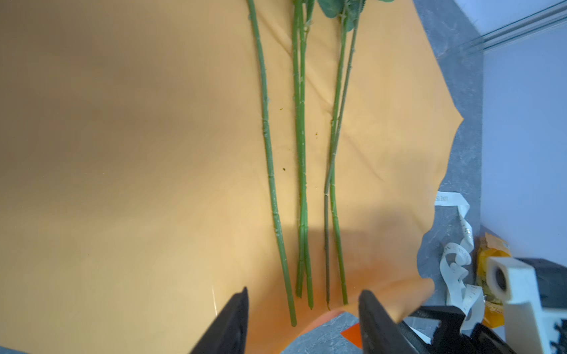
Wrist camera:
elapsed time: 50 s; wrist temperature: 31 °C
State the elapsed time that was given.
The elapsed time given is 50 s.
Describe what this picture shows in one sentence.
Several long green stems lie on a large brown sheet on a grey surface, with dark gripper fingers at the bottom edge and a curled white ribbon off to the right.
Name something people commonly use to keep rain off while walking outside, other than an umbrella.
People commonly wear a raincoat.
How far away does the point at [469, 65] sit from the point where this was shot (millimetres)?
502
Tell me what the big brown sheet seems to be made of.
It seems to be made of paper, like kraft wrapping paper.
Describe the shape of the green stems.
They are long, thin and mostly straight.
